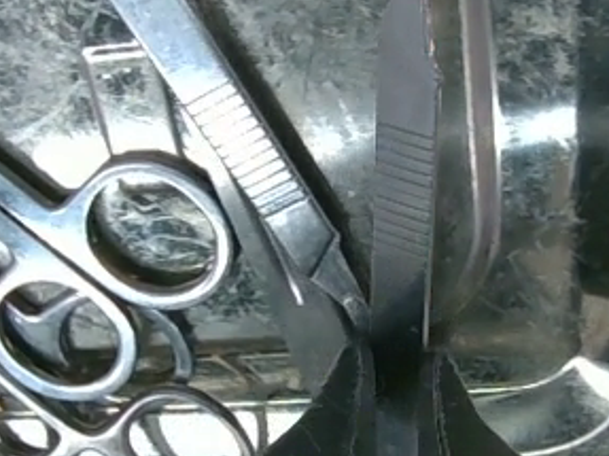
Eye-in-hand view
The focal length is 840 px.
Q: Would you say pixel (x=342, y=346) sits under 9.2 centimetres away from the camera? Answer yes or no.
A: No.
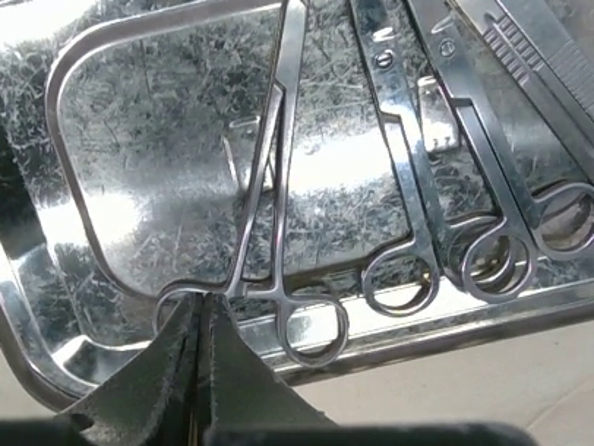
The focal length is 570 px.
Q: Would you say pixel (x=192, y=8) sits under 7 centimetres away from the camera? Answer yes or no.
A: No.
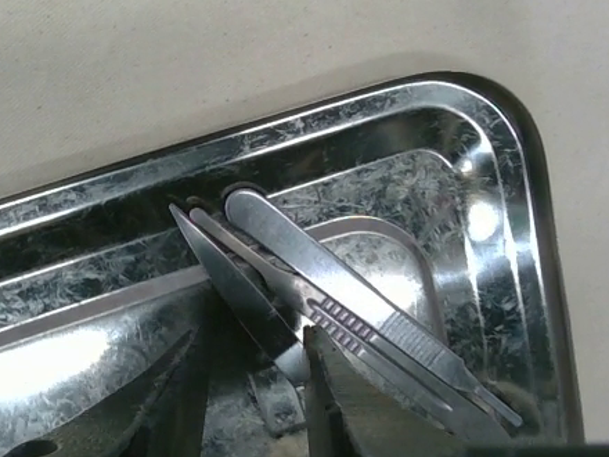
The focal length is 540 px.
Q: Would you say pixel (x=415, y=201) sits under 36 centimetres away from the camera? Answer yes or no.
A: Yes.
